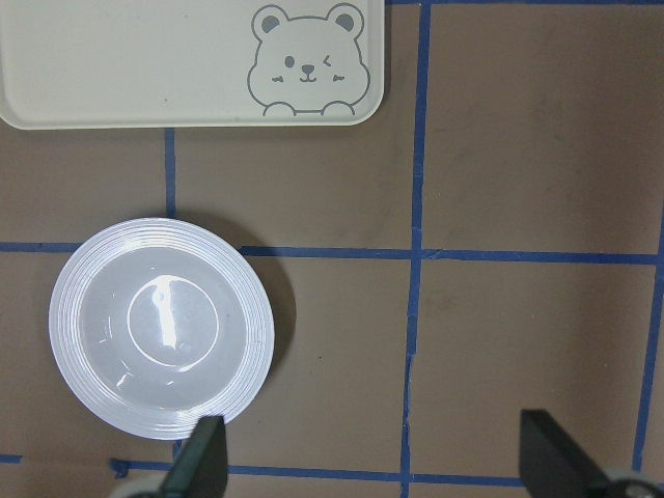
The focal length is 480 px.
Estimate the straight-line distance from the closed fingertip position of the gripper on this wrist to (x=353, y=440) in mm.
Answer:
379

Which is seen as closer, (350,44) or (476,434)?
(350,44)

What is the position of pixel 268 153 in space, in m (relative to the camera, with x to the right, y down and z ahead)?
(-0.064, -0.094, 0.471)

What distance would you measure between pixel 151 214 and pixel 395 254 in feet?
0.813

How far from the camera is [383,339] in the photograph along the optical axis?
0.493m

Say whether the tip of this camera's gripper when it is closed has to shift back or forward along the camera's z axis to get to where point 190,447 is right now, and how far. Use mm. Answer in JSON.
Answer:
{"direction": "back", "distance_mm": 35}

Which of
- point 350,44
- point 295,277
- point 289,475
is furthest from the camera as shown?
point 289,475

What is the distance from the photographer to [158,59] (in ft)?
1.513

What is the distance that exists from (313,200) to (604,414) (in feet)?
1.209

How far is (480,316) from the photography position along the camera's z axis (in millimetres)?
484

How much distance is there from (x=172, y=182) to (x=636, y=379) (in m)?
0.507

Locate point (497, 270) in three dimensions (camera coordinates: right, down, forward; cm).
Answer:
(16.1, 2.1, 47.7)

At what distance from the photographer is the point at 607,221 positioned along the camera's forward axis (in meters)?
0.465

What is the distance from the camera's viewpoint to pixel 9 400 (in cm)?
52.2

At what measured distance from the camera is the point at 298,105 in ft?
1.513

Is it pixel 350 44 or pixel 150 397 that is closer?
pixel 350 44

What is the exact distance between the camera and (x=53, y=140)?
47.9 cm

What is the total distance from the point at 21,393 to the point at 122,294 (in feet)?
0.564

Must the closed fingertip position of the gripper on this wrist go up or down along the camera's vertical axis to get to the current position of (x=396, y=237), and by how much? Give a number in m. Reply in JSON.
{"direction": "up", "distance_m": 0.069}

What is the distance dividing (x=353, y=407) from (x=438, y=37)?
374 mm

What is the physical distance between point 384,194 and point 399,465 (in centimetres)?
28.6

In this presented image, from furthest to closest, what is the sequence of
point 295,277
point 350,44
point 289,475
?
point 289,475, point 295,277, point 350,44

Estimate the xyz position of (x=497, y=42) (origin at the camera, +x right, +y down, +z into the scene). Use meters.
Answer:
(0.151, -0.192, 0.446)

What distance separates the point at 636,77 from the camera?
0.444m

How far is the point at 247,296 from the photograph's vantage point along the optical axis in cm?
46.5

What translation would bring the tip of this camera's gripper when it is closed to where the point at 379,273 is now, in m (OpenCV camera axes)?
(0.033, -0.033, 0.323)

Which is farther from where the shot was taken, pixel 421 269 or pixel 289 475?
pixel 289 475
